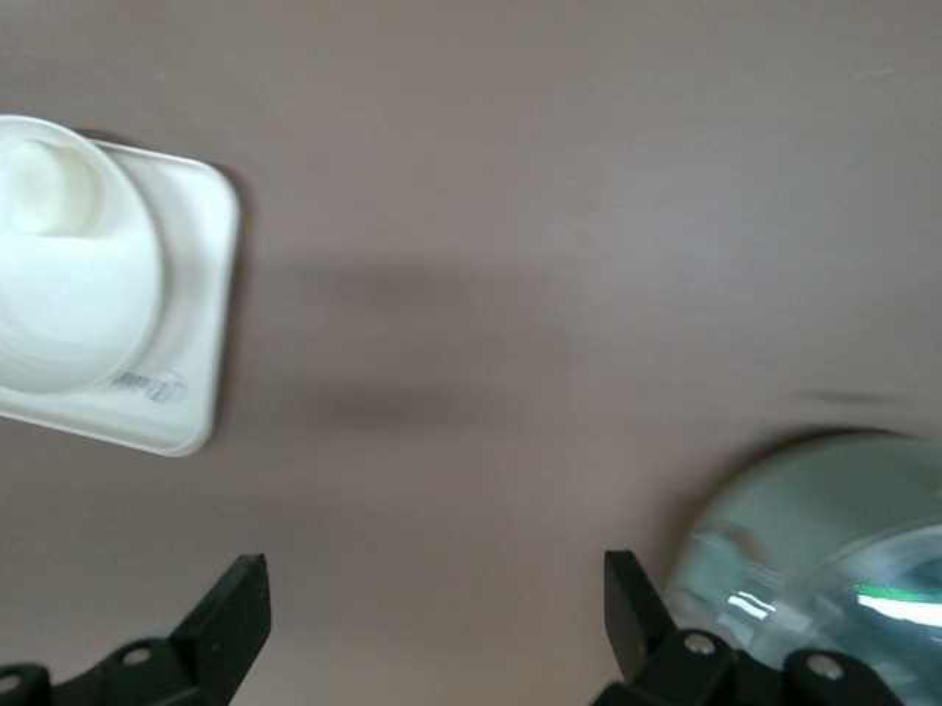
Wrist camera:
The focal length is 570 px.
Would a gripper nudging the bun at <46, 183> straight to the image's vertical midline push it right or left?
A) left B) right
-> B
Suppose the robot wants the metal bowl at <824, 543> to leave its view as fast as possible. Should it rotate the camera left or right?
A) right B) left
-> B
